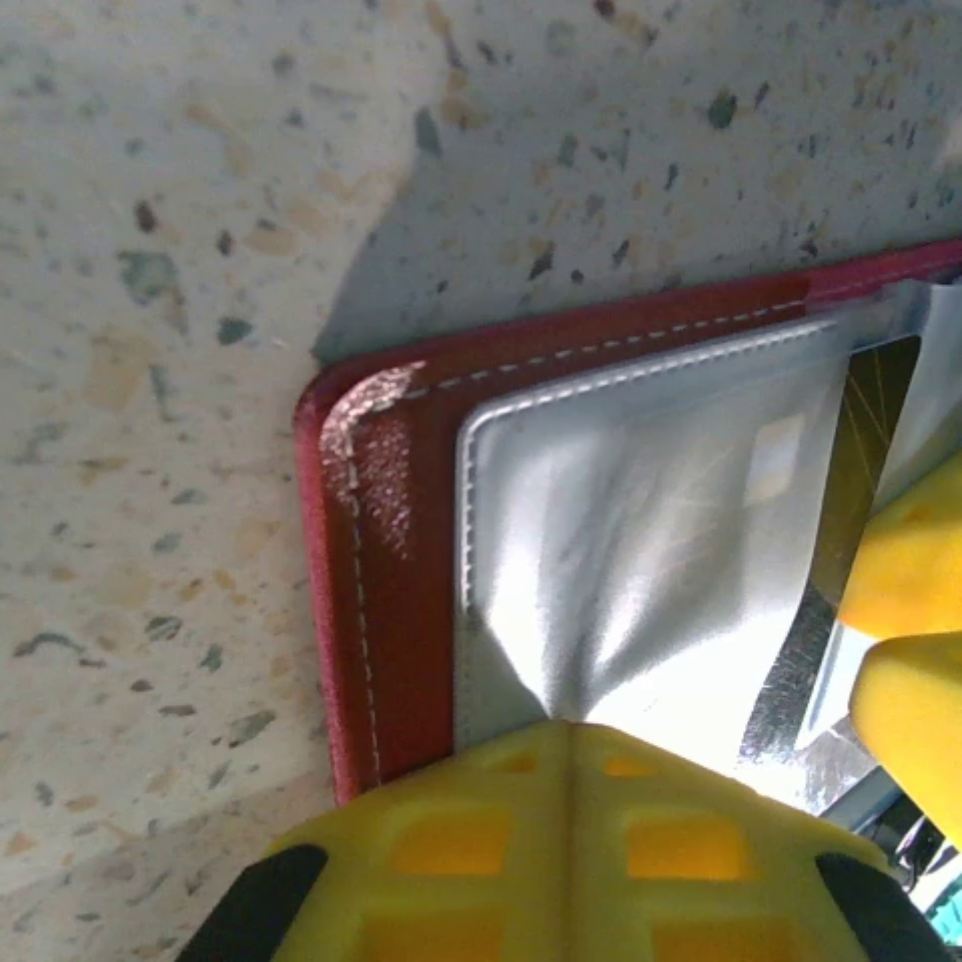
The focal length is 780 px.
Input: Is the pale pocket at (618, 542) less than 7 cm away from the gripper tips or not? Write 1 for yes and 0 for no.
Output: 1
